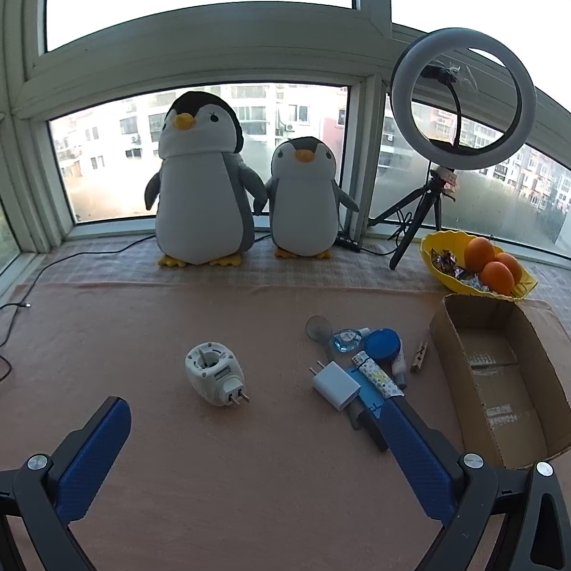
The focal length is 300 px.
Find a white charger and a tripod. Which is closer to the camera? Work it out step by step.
White charger: pixel (332, 381), depth ≈ 31.1 cm
Tripod: pixel (431, 192), depth ≈ 43.2 cm
Compare the depths: 31.1 < 43.2
Closer: white charger
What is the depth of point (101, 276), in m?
0.507
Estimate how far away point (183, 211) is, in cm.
45.3
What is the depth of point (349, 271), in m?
0.499
